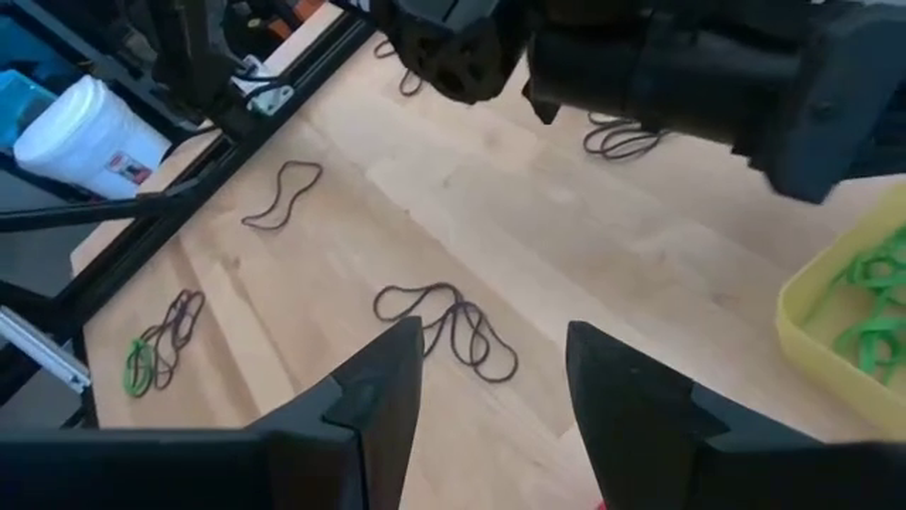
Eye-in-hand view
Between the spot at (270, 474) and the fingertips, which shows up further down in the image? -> The spot at (270, 474).
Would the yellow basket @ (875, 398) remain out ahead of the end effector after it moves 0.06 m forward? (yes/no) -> Yes.
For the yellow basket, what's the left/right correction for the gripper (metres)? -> Right by 0.205 m.
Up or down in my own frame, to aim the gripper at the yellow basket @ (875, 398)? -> Down.
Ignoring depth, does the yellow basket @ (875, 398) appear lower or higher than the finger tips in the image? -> Lower.
